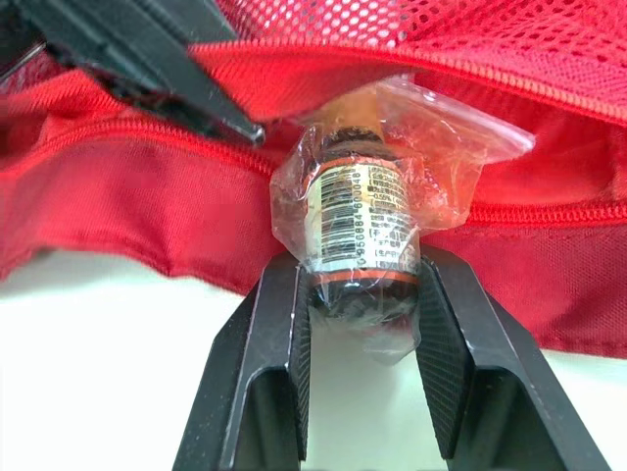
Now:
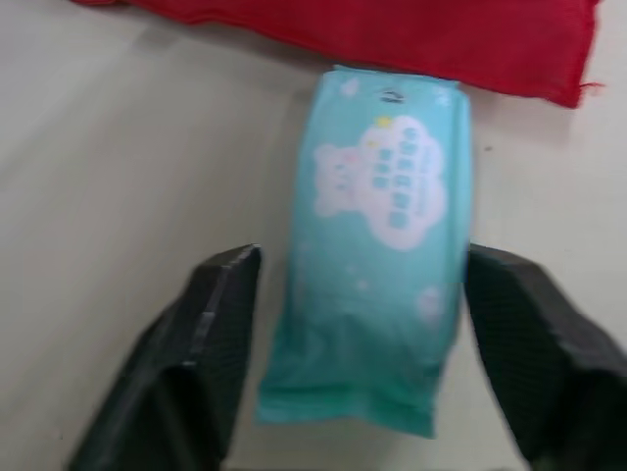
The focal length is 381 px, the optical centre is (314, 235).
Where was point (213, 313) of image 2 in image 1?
on the gripper
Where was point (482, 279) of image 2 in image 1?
on the gripper
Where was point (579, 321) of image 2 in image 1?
on the gripper
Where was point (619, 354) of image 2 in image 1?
on the gripper
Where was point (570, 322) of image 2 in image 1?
on the gripper
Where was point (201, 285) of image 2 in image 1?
on the gripper
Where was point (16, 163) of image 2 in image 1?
out of view
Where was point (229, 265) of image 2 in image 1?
on the gripper
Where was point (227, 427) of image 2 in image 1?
on the gripper
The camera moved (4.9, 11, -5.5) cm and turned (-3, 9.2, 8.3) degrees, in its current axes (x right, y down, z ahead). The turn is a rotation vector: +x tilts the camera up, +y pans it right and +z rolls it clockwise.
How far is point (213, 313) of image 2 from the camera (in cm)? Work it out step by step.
Match in image 1: it moves with the camera, so can't triangulate
Estimated depth ~ 6.7 cm
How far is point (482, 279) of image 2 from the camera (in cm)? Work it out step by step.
Match in image 1: it moves with the camera, so can't triangulate
Estimated depth ~ 8.5 cm
